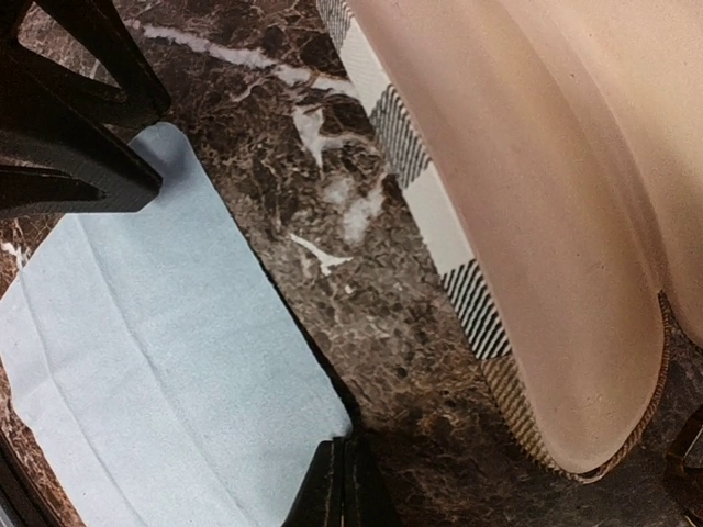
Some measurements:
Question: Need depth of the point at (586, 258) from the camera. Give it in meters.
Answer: 0.084m.

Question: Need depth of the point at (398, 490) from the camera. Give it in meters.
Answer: 0.093m.

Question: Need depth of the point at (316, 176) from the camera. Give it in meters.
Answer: 0.102m.

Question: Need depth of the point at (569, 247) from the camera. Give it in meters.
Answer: 0.085m.

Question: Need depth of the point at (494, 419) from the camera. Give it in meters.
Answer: 0.090m.

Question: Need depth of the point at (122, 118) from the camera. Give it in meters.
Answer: 0.104m.

